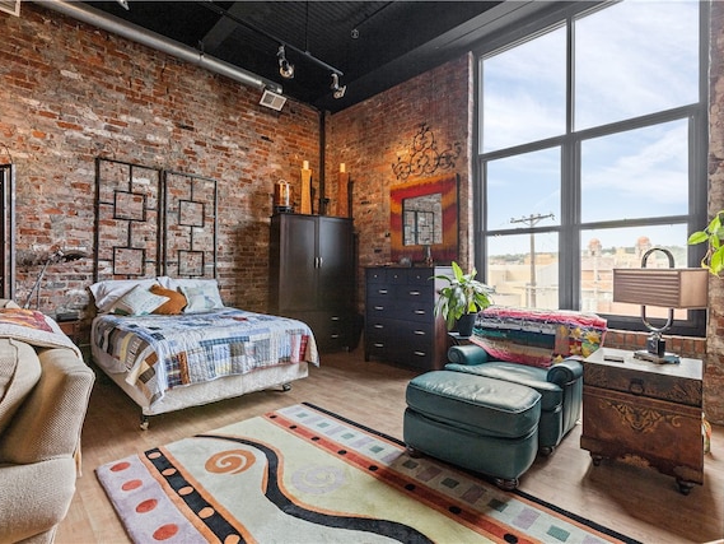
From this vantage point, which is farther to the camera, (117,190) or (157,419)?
(117,190)

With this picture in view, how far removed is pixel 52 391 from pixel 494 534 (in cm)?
179

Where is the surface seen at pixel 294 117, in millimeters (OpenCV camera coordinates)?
(-1013, -2308, 5555)

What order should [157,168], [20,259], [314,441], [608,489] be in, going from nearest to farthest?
[608,489]
[314,441]
[20,259]
[157,168]

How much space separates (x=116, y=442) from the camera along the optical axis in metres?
2.42

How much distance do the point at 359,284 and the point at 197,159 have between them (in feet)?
8.93

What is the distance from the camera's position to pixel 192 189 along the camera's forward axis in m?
4.56

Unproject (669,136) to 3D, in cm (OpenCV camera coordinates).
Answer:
(254, -111, 310)

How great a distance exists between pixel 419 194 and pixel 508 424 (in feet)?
10.9

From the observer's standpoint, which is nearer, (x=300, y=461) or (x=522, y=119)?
(x=300, y=461)

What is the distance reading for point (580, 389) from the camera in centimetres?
264

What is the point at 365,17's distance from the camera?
13.0 ft

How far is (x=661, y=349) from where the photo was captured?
2290 millimetres

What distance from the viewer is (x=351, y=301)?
17.6 ft

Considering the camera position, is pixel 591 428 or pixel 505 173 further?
pixel 505 173

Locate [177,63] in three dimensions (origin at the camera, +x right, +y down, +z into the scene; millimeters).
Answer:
(-2207, -2494, 4411)

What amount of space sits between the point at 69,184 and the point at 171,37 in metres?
2.06

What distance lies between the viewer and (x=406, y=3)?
3.82 m

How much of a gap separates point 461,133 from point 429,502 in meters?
3.78

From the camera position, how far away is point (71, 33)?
12.2 feet

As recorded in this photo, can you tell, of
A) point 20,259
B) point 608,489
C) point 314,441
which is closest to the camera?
point 608,489

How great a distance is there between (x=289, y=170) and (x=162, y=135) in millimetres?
1734

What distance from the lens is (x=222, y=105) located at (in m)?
4.79
